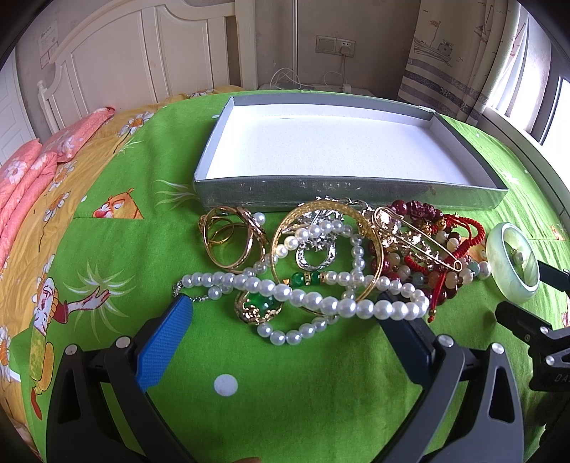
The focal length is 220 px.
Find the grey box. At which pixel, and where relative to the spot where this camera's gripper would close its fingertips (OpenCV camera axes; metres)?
(349, 189), offset (0.042, -0.063, 0.003)

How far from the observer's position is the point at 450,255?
10.9cm

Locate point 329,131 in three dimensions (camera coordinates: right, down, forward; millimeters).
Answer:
(49, -113, 220)

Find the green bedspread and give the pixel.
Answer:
(285, 374)

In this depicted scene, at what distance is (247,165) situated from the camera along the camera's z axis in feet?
0.597

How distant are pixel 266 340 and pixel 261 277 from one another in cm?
3.4

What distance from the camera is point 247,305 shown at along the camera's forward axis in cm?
10.5

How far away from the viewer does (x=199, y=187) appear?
12.7 cm

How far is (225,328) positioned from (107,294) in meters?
0.092

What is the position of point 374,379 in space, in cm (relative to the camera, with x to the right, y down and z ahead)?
(4.5, 7.3, 8.6)

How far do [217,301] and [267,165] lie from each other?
120mm

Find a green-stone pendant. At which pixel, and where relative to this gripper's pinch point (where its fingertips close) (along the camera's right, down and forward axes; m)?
[258,305], offset (-0.013, 0.001, -0.025)

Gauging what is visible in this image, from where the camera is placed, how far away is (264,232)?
12.9 centimetres

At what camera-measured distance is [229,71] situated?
768mm

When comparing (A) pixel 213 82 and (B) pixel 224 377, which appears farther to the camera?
(A) pixel 213 82

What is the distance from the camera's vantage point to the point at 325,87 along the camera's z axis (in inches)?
31.35

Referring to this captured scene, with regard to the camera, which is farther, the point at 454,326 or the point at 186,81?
the point at 186,81

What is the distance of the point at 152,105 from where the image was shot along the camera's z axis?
76.5 cm

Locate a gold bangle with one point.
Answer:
(371, 242)

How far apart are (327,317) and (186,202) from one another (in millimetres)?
130

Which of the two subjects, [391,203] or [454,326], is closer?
[454,326]

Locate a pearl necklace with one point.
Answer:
(321,303)
